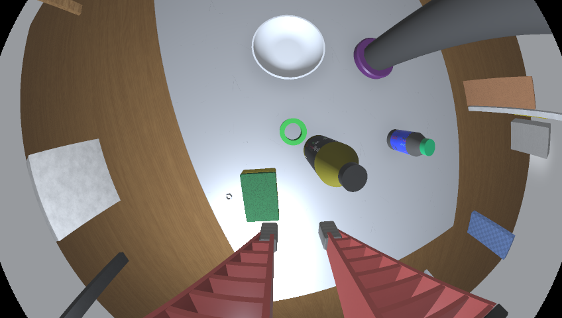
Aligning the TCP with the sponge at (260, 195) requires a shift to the left.
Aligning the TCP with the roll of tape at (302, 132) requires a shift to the right.
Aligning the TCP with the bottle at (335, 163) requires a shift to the right.
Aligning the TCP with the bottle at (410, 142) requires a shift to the right.
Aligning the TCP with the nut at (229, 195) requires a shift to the left.
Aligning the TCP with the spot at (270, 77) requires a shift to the left.
